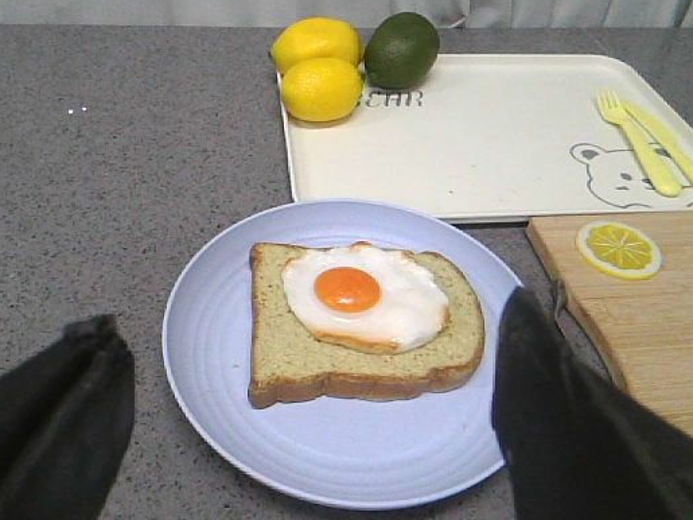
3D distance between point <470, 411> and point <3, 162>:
40.7cm
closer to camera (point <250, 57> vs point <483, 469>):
Point <483, 469>
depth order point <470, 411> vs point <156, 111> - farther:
Point <156, 111>
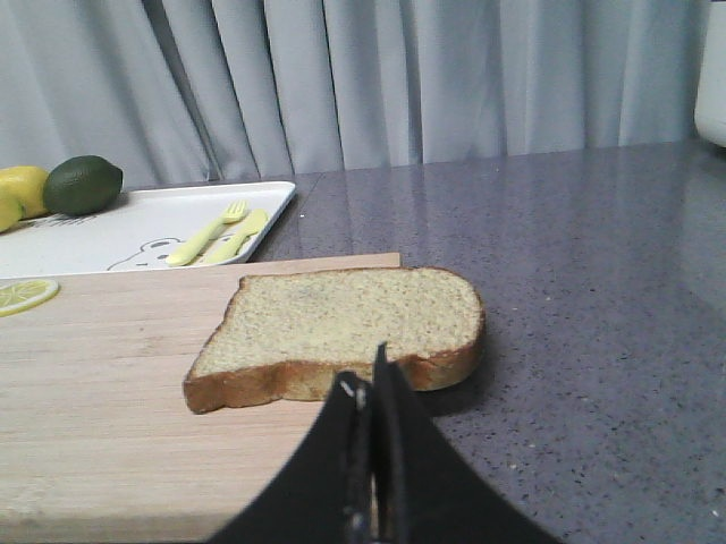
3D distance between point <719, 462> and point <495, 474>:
8.7cm
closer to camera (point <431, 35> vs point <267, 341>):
Point <267, 341>
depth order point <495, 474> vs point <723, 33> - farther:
Point <723, 33>
